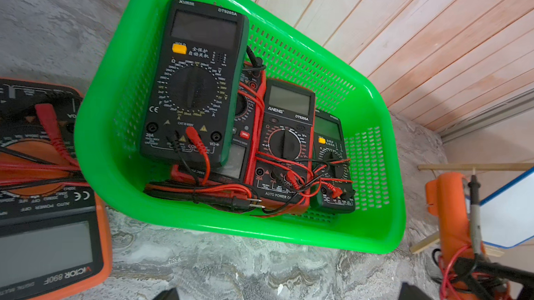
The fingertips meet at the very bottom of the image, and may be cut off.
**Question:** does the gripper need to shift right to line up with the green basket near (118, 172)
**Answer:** no

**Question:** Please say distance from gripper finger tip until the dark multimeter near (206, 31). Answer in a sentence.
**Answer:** The distance separating the dark multimeter near (206, 31) from the fingertips is 251 millimetres.

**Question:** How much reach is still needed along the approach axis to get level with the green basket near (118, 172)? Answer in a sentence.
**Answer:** Along the tool axis, the green basket near (118, 172) sits beyond the tool tip by 84 millimetres.

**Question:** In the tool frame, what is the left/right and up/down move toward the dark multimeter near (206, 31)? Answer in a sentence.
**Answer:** The in-plane displacement from the gripper axis to the dark multimeter near (206, 31) amounts to 87 millimetres to the left and 95 millimetres up.

